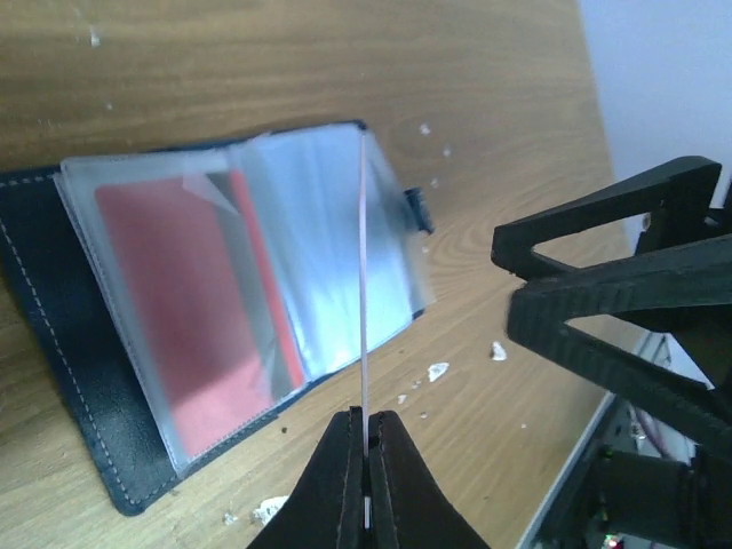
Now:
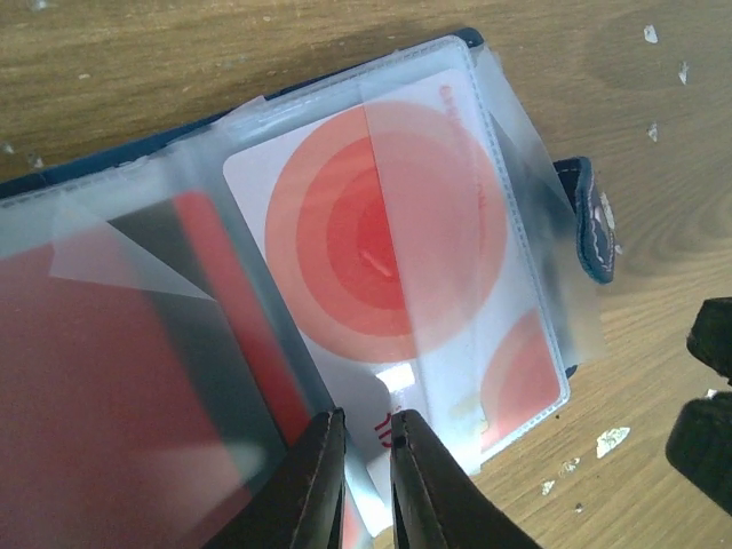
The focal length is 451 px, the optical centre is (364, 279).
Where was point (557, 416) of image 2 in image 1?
[401, 352]
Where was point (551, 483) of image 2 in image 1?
[404, 396]
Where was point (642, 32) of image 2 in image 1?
[419, 128]
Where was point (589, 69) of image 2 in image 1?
[393, 146]
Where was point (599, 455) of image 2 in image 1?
[431, 380]
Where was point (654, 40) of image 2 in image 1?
[427, 132]
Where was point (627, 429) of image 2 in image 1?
[446, 364]
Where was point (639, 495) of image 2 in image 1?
[461, 410]
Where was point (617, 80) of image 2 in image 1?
[409, 153]
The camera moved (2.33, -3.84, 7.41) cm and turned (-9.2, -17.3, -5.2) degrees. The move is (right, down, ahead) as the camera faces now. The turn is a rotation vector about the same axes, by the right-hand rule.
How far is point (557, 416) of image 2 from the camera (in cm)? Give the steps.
Match in image 1: (401, 352)
Lens distortion: small
With the camera's turn undone = (401, 352) rotated by (9.2, 17.3, 5.2) degrees = (541, 291)
Disparity in y = 291 − 416 = -125 px
Pixels from centre = 291 − 279 = 12 px
Depth = (focal length × move down − pixels from centre × move ahead) / disparity = (451 × (-3.84) − 12 × 7.41) / (-125) = (-1731.84 − 88.92) / (-125) = -1820.76 / (-125) = 14.6 cm
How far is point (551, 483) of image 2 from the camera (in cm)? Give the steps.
Match in image 1: (404, 396)
Lens distortion: small
With the camera's turn undone = (404, 396) rotated by (9.2, 17.3, 5.2) degrees = (538, 336)
Disparity in y = 336 − 483 = -147 px
Pixels from centre = 336 − 279 = 57 px
Depth = (focal length × move down − pixels from centre × move ahead) / disparity = (451 × (-3.84) − 57 × 7.41) / (-147) = (-1731.84 − 422.37) / (-147) = -2154.21 / (-147) = 14.7 cm
